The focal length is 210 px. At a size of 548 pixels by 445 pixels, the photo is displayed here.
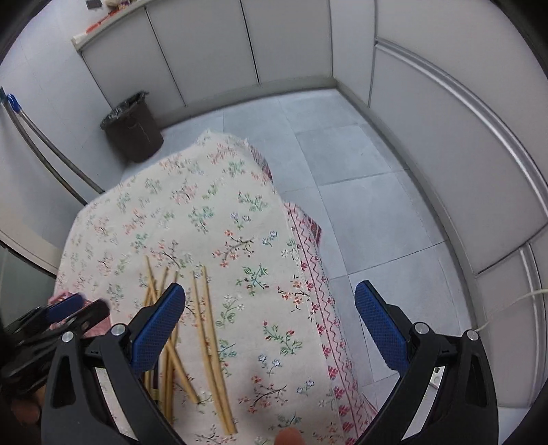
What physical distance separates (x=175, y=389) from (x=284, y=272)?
0.229 metres

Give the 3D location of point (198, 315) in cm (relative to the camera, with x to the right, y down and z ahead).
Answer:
(-9.6, 11.9, 25.5)

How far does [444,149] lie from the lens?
39.0 centimetres

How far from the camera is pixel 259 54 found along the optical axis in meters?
0.767

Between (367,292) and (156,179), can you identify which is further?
(156,179)

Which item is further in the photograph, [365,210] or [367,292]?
[365,210]

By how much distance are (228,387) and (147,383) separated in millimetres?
133

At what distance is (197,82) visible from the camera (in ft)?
2.735

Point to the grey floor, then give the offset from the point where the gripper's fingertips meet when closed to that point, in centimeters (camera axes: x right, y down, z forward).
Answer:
[359,160], offset (32.4, -27.4, 56.0)

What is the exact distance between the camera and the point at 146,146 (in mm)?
850

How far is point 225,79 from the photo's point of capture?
85.9cm

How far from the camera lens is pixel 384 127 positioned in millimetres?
660

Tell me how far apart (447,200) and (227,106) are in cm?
109.3

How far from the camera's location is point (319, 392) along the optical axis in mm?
180

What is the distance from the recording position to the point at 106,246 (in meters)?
0.330

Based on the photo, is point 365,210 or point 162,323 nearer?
point 162,323

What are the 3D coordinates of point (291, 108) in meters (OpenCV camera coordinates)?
(0.107, -0.572, 0.910)

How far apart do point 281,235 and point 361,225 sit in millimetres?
376
